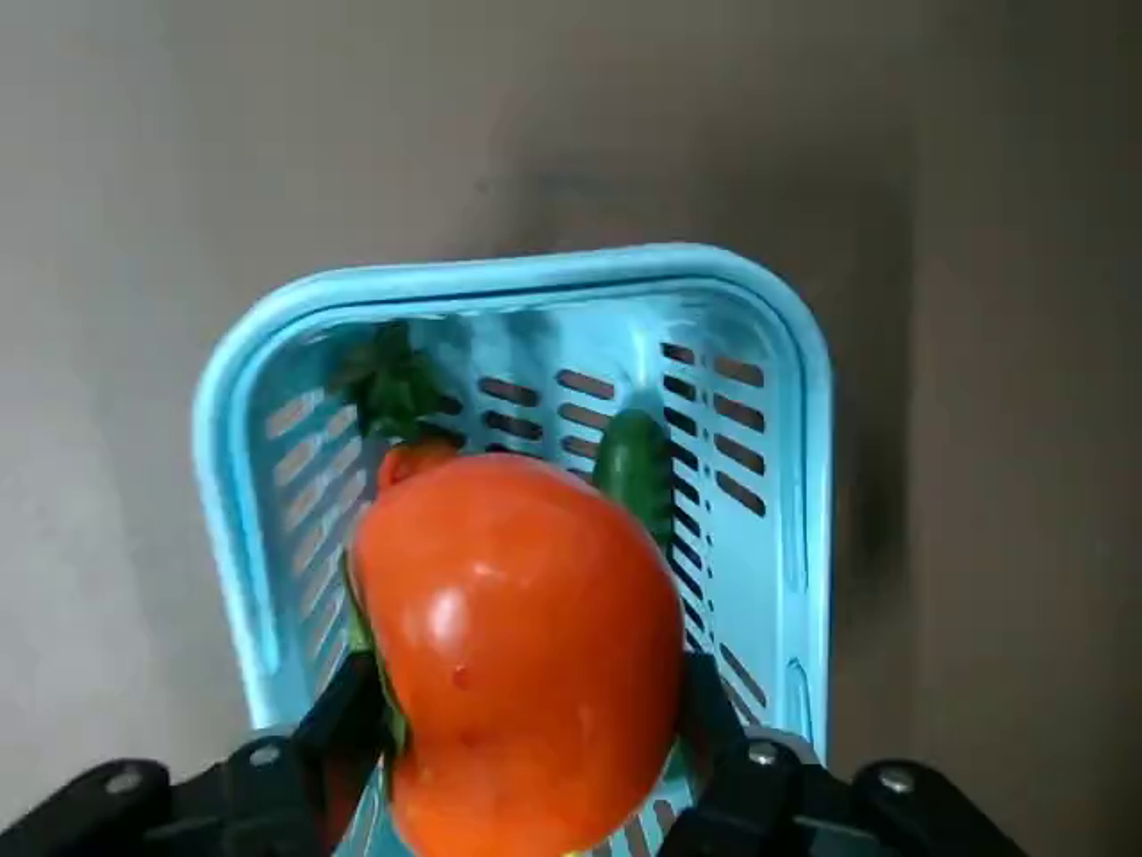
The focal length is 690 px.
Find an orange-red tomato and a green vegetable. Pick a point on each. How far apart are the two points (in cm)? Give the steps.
Orange-red tomato: at (520, 652), depth ≈ 12.4 cm
Green vegetable: at (628, 468), depth ≈ 34.3 cm
Offset in the image plane ≈ 4.3 cm
Depth offset = 34.3 - 12.4 = 21.9 cm
Total distance = √(offset in the image plane² + depth offset²) = √(4.3² + 21.9²) = 22.3 cm
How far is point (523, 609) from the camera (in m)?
0.12
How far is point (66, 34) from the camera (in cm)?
30.0
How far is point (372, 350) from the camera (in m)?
0.30
